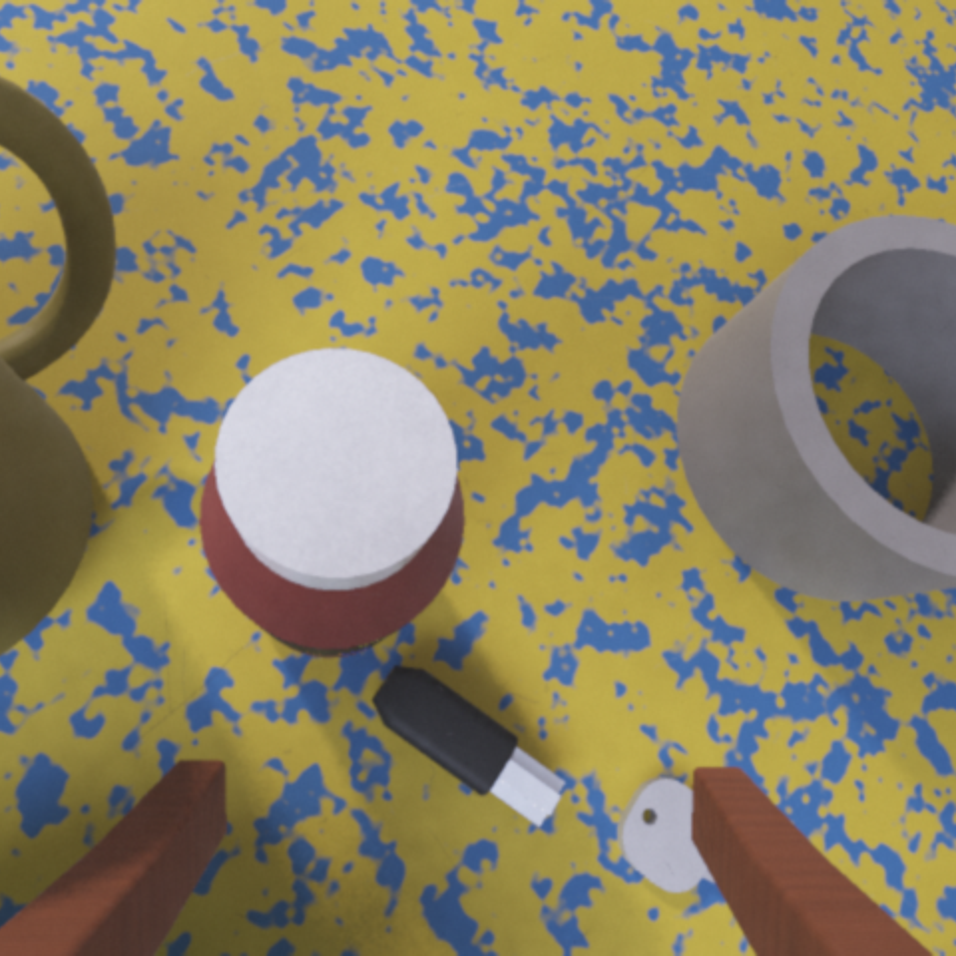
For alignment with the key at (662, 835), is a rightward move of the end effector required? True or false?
true
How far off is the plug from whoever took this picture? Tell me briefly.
Depth: 168 millimeters.
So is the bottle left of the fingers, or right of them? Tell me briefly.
That's left.
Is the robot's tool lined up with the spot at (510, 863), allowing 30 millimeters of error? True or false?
false
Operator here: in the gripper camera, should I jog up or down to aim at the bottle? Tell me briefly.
The gripper should go up.
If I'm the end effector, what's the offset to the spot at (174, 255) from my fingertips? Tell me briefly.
81 millimeters left, 115 millimeters up and 82 millimeters forward from the fingertips.
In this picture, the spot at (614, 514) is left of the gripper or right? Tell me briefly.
The spot at (614, 514)? right.
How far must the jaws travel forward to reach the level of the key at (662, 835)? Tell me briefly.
Approx. 48 millimeters.
